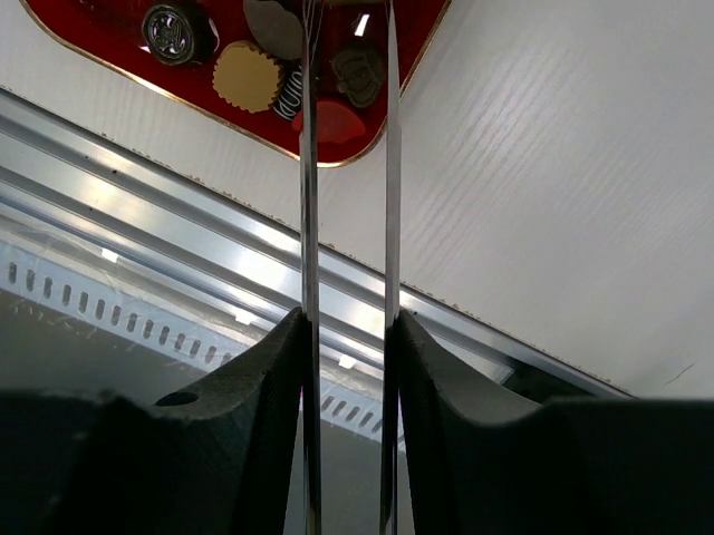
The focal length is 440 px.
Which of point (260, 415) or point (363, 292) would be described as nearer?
point (260, 415)

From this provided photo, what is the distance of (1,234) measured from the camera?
0.260 m

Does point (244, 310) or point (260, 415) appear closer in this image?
point (260, 415)

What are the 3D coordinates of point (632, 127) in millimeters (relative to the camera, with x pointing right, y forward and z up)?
(131, 207, 67)

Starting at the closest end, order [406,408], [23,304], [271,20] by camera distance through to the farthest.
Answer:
[406,408] < [271,20] < [23,304]

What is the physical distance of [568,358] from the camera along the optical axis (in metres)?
0.282

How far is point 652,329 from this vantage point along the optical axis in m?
0.266

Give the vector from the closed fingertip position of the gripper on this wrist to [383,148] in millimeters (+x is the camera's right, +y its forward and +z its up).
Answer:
(15, 71, 78)

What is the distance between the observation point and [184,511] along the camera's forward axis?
5.4 cm

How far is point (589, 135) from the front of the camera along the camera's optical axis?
21.0 centimetres

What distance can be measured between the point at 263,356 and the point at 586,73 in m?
0.192

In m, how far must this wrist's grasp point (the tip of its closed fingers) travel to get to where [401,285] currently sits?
0.117

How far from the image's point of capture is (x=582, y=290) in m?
0.255

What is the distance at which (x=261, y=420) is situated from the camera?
80mm

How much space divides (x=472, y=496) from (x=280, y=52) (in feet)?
0.603

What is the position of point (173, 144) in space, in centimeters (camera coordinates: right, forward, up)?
(-9.6, 22.6, 6.4)

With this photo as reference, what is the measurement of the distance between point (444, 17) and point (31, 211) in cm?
24.8

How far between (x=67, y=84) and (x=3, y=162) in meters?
0.064

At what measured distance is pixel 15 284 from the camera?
0.278 m

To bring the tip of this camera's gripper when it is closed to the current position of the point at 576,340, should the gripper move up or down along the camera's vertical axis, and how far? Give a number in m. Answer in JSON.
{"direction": "down", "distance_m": 0.028}

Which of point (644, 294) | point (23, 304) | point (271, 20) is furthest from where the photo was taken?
point (23, 304)

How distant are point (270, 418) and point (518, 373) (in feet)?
0.781

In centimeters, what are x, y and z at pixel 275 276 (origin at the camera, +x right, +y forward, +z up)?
(-5.0, 26.4, -0.6)

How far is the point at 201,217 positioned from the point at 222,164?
0.036 m

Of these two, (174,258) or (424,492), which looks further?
(174,258)

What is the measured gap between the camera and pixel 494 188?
0.227m

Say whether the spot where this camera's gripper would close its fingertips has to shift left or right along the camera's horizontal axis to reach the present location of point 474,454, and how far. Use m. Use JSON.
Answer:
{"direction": "right", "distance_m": 0.017}
